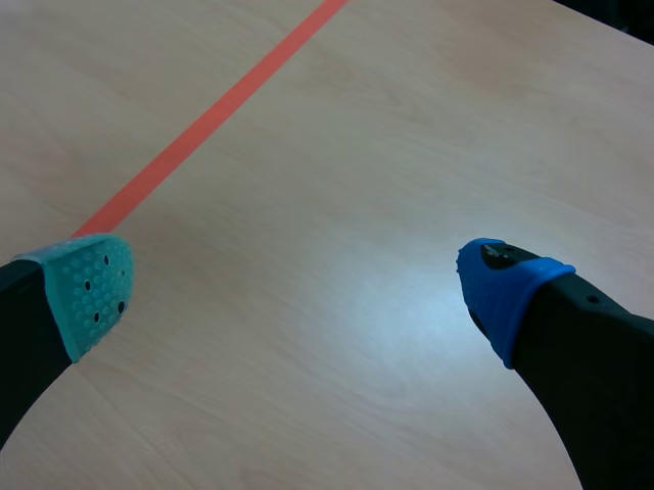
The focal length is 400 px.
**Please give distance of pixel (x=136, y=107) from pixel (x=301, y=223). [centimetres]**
~18.8 cm

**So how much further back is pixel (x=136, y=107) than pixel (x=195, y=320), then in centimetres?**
~7.5 cm

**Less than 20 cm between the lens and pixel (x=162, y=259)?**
no

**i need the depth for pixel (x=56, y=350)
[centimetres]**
~8.4 cm

